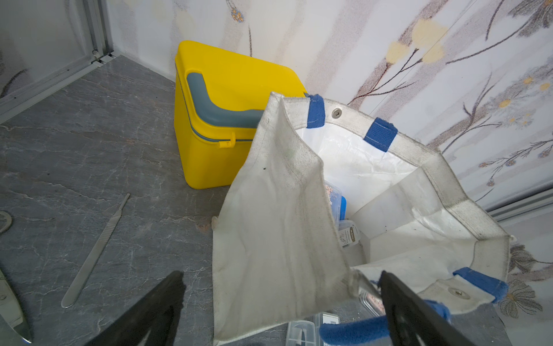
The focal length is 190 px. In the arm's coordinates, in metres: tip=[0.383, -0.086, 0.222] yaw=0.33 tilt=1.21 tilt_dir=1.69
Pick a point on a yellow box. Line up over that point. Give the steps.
Yellow box: pixel (231, 82)
Where the gripper would land: (200, 315)
Gap right in the image ≈ -0.046 m (as if seen from straight overhead; perspective puts the point's pixel right of the landing spot)
Gap up in the image ≈ 0.226 m
Image right, in the arm's axes = (cos(yaw), sin(yaw)) = (cos(0.33), sin(0.33)) = (0.946, 0.324)
Image up, in the arm's axes = (-sin(yaw), cos(yaw)) = (-0.324, 0.946)
Move = gap right · image right + gap up · image up = -0.046 · (0.946, 0.324) + 0.226 · (-0.324, 0.946) = (-0.117, 0.199) m
New position = tip + move = (0.383, -0.086) + (-0.117, 0.199) = (0.266, 0.113) m
Distance to move = √((-0.117)² + 0.199²) = 0.231 m
Already lined up (within 0.02 m)? 0.231 ≥ 0.02, so no
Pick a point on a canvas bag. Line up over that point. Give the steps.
Canvas bag: pixel (361, 153)
Where the gripper would land: (200, 315)
Gap right in the image ≈ 0.163 m
Gap up in the image ≈ 0.188 m
Image right, in the arm's axes = (cos(yaw), sin(yaw)) = (cos(0.33), sin(0.33)) = (0.946, 0.324)
Image up, in the arm's axes = (-sin(yaw), cos(yaw)) = (-0.324, 0.946)
Move = gap right · image right + gap up · image up = 0.163 · (0.946, 0.324) + 0.188 · (-0.324, 0.946) = (0.093, 0.231) m
New position = tip + move = (0.383, -0.086) + (0.093, 0.231) = (0.476, 0.145) m
Distance to move = √(0.093² + 0.231²) = 0.249 m
Already lined up (within 0.02 m)? 0.249 ≥ 0.02, so no
